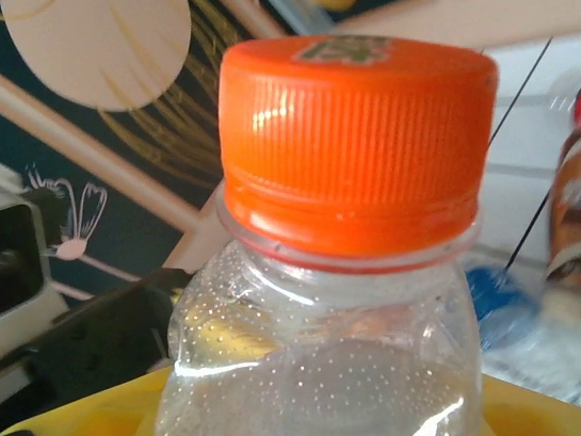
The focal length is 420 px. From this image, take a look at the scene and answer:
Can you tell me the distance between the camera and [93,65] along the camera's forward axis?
63.5 centimetres

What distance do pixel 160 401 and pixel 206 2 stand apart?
2.438ft

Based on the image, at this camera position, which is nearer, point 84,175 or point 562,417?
point 562,417

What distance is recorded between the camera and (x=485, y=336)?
320mm

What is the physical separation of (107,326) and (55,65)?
1.835ft

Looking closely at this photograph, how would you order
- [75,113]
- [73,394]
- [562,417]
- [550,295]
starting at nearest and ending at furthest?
[562,417]
[73,394]
[550,295]
[75,113]

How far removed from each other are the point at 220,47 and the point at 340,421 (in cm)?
74.2

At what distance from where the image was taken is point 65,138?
0.629m

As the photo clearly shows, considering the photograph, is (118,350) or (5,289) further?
(118,350)

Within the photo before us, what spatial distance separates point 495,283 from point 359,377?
31.7cm

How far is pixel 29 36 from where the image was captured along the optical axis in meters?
0.583

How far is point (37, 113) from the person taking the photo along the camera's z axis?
0.605m

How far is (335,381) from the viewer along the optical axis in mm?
62

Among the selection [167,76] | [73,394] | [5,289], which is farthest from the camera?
[167,76]

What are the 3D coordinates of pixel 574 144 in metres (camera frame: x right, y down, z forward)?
(0.245, -0.063, 0.354)

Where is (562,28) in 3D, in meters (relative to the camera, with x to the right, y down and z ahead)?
(0.334, -0.233, 0.510)

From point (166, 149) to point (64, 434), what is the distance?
67.6 centimetres

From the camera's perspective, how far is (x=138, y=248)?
701 mm

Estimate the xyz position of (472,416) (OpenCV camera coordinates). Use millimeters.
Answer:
(28, 31, 63)

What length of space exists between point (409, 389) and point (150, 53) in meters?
0.712

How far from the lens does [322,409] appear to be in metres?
0.060

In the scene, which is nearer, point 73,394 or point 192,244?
point 73,394

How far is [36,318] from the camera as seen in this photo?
0.165m
